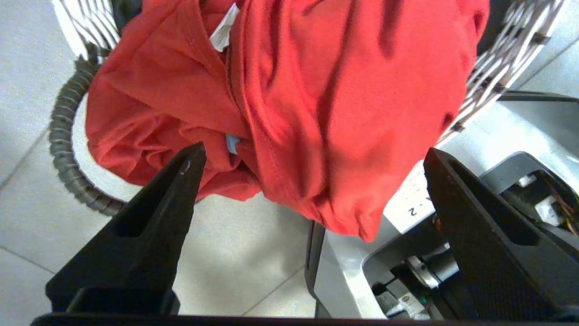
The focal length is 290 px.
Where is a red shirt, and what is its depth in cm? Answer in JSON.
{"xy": [316, 99], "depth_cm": 16.3}
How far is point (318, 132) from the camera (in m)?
0.17
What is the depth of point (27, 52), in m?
0.50
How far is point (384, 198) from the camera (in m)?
0.20
